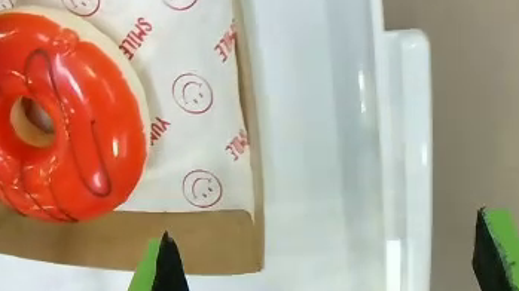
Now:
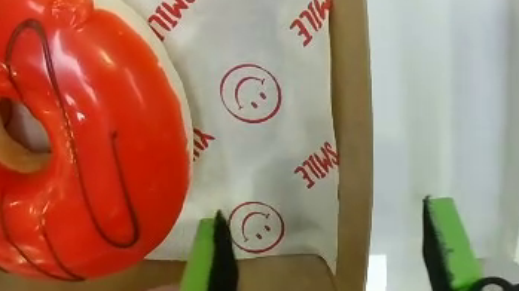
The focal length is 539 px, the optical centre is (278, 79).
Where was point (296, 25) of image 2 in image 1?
[218, 48]
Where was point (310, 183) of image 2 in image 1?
[235, 157]
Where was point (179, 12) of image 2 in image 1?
[141, 37]
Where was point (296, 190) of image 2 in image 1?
[227, 162]
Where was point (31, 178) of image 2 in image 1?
[41, 150]
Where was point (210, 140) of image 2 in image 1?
[167, 125]
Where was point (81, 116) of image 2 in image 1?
[72, 110]
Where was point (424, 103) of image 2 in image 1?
[313, 101]
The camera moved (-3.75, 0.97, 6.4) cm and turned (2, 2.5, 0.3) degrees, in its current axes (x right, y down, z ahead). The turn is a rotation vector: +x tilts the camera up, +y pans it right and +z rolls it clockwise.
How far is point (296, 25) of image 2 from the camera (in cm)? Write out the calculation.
Match in image 1: (218, 48)
Lens distortion: small
With the camera's turn undone = (218, 48) rotated by (-2, -2.5, -0.3) degrees = (194, 67)
Parallax in x = 194 - 296 = -102 px
Pixels from centre = 194 - 278 = -84 px
Depth = (focal length * move right - pixels from centre * move ahead) / parallax = (539 * (-3.75) - (-84) * 6.4) / (-102) = (-2021.25 - (-537.6)) / (-102) = -1483.65 / (-102) = 14.5 cm
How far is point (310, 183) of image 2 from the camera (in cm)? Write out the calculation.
Match in image 1: (235, 157)
Lens distortion: small
With the camera's turn undone = (235, 157) rotated by (-2, -2.5, -0.3) degrees = (211, 177)
Parallax in x = 211 - 310 = -99 px
Pixels from centre = 211 - 278 = -67 px
Depth = (focal length * move right - pixels from centre * move ahead) / parallax = (539 * (-3.75) - (-67) * 6.4) / (-99) = (-2021.25 - (-428.8)) / (-99) = -1592.45 / (-99) = 16.1 cm
